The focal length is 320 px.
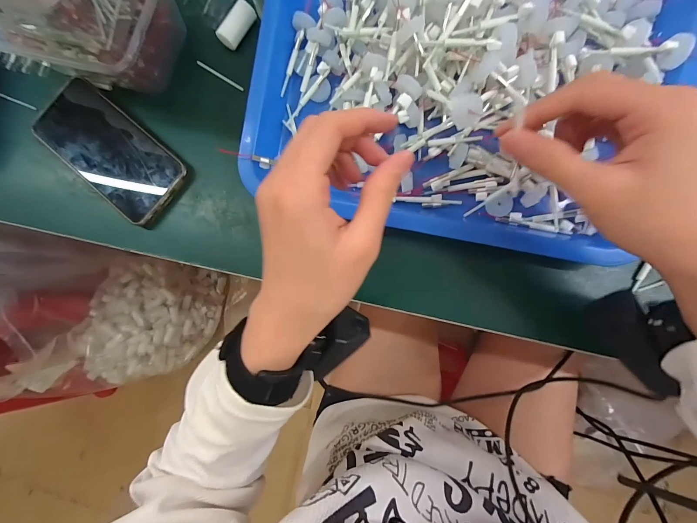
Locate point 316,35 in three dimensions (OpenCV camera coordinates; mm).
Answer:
(-27, -192, 271)

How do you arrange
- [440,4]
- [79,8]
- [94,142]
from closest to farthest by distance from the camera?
[440,4] → [79,8] → [94,142]

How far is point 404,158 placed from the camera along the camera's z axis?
6.68 inches

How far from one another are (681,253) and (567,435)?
1.238 ft

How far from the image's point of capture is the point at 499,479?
34.2 cm

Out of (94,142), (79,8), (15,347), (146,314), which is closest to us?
(79,8)

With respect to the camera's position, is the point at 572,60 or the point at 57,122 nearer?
the point at 572,60

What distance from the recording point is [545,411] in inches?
16.37

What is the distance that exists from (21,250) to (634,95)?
3.129ft

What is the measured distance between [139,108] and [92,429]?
1.28m

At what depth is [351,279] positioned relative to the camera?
0.554 ft

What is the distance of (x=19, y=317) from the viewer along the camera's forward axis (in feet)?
1.79

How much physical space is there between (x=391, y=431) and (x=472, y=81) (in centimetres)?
34.7

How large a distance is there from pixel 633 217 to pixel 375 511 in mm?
265

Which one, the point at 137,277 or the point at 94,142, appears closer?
the point at 94,142

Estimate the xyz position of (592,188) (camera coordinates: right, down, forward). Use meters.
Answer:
(0.125, -0.037, 0.163)

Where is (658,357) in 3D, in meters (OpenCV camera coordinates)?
(0.192, 0.059, 0.197)

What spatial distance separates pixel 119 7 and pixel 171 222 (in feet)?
0.58

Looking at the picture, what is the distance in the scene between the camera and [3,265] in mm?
616

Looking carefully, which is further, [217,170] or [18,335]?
[18,335]

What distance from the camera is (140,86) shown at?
0.33m

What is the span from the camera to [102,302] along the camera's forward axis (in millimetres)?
881

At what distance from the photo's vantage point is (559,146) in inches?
6.77
